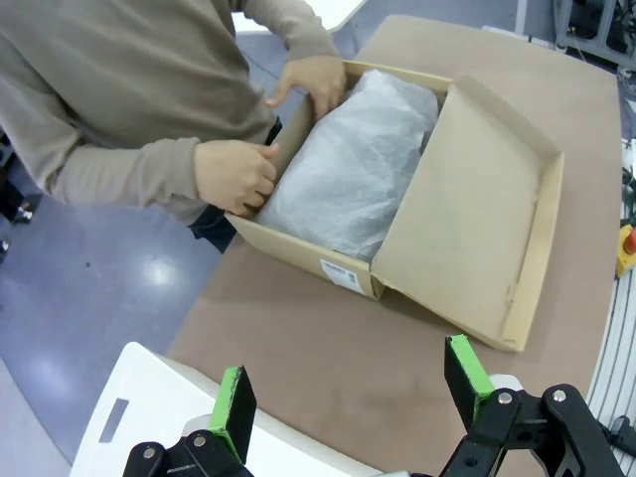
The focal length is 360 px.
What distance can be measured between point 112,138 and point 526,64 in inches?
32.36

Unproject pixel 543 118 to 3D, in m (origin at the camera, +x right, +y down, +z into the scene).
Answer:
(0.423, -0.236, 0.561)

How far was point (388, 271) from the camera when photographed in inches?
15.28

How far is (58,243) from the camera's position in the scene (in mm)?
2136

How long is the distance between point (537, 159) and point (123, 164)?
634mm

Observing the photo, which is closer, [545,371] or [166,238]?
[545,371]

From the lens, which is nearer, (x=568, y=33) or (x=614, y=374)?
(x=614, y=374)

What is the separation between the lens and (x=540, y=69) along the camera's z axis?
61.4 cm

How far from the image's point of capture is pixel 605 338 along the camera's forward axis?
49.2 centimetres

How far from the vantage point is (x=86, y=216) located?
2.161 m

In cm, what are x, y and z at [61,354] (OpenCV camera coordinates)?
(-157.0, 67.2, 174.1)

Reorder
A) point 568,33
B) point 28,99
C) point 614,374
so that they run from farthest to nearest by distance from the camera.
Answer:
point 568,33
point 614,374
point 28,99

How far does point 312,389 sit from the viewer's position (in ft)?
1.529

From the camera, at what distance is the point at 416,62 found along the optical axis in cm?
68.8

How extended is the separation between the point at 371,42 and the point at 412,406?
758 millimetres

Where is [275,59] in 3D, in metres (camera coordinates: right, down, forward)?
(-0.291, -1.261, 2.237)

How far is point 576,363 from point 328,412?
1.155 ft

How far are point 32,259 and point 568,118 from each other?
3137mm

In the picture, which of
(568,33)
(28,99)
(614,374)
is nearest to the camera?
(28,99)

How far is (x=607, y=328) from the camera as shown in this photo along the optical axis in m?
0.497

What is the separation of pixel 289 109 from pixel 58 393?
86.96 inches

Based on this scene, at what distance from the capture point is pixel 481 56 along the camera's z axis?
662mm

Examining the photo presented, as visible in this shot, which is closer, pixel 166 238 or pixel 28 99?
pixel 28 99
